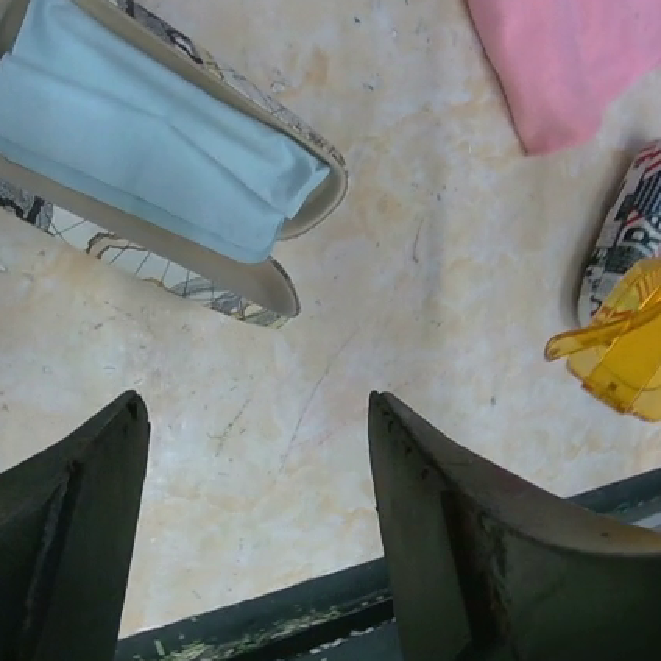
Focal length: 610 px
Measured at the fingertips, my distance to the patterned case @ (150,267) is 93 millimeters.
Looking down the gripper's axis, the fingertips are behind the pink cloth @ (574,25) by 303 millimeters.
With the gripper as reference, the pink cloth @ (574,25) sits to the right.
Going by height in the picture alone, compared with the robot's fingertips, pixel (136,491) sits lower.
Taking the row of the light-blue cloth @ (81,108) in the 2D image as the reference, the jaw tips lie below it.
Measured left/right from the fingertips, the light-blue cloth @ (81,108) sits 70 millimeters to the left.
